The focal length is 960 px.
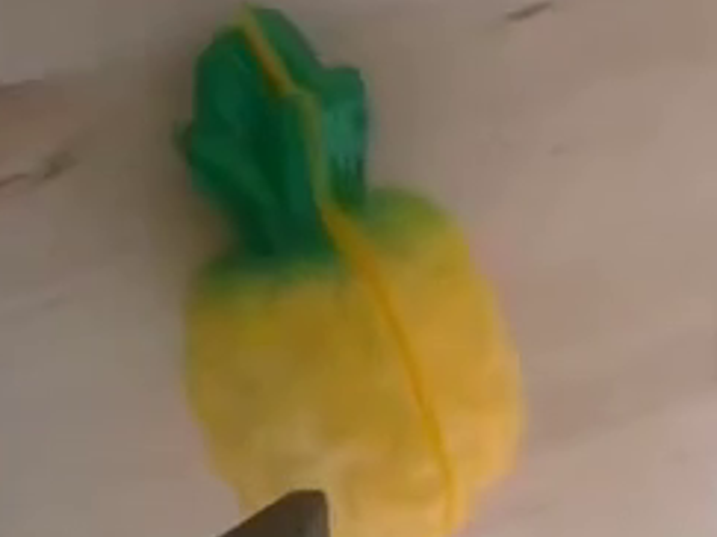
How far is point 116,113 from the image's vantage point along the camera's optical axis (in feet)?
0.475

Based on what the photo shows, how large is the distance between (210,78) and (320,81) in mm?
15

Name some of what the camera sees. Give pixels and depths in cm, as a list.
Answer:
- green stem [275, 146]: 13.1 cm

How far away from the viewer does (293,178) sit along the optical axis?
0.129 metres

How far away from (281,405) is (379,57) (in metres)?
0.057

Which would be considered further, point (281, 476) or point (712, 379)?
point (712, 379)

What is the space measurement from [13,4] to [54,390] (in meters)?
0.060

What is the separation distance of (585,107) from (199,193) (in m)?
0.066

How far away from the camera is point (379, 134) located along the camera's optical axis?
0.512 feet

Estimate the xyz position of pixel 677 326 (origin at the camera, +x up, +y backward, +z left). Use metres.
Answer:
(-0.012, -0.189, -0.065)

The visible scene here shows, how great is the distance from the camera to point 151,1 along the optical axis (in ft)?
0.461

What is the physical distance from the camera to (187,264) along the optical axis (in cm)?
15.6

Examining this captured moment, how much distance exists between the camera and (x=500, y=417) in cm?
13.6

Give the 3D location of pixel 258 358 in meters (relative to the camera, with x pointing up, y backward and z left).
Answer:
(-0.012, -0.128, 0.013)

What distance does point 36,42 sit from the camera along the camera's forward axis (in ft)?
0.455

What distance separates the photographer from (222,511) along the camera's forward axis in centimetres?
17.7

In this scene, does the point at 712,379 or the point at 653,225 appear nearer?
the point at 653,225

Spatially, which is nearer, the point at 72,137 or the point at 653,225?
the point at 72,137
